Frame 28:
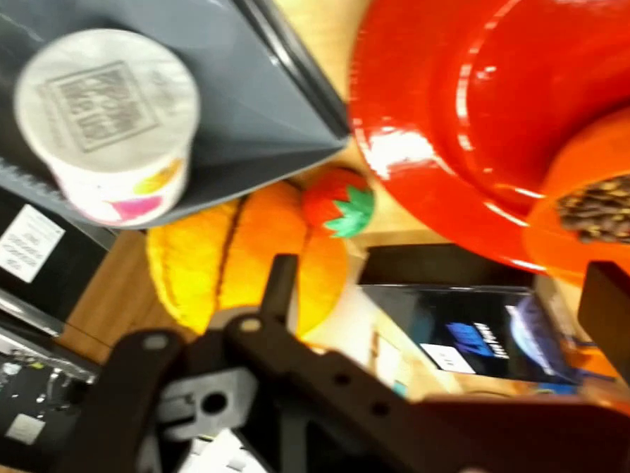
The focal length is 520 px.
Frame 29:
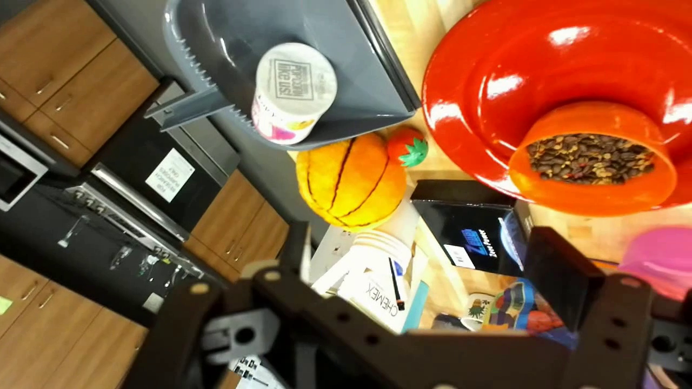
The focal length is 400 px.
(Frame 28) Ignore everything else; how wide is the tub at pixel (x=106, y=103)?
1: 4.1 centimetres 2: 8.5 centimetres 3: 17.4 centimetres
2
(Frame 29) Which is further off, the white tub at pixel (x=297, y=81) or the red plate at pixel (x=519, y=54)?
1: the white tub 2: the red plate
1
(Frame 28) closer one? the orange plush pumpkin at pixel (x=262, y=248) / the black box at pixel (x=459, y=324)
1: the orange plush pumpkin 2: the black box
1
